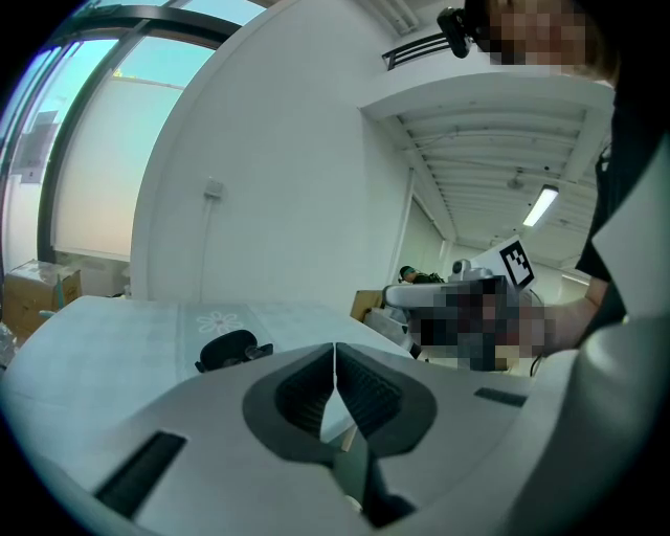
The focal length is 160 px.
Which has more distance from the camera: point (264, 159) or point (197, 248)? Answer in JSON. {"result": "point (264, 159)"}
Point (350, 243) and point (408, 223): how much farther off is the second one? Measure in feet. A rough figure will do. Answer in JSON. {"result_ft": 3}
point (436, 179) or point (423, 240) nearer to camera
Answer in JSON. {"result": "point (436, 179)"}
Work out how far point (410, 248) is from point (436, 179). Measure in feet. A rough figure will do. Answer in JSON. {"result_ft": 4}
